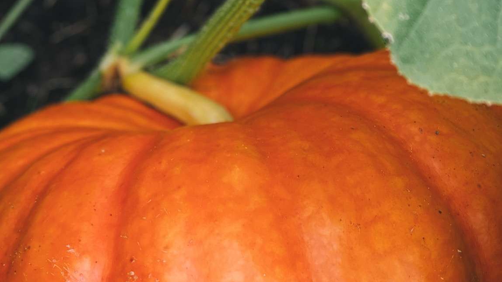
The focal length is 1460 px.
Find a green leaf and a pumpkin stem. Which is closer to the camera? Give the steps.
Green leaf: at (6, 60), depth: about 89.9 cm
Pumpkin stem: at (166, 94), depth: about 73.0 cm
Compare the depths: 73.0 < 89.9
Closer: pumpkin stem
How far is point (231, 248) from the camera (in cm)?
61.0
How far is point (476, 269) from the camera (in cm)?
63.9
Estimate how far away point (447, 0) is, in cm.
57.5
